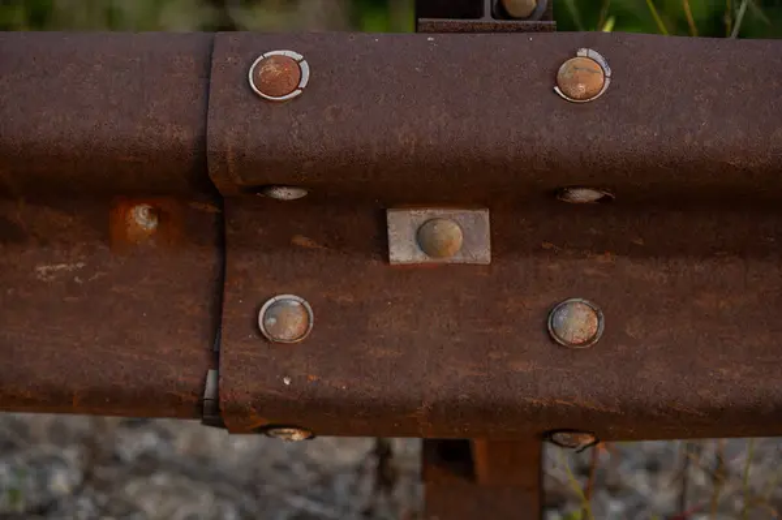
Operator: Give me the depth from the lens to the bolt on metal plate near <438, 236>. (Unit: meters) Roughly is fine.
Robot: About 1.28 m.
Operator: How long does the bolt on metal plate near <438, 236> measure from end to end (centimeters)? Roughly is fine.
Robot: About 8 cm.
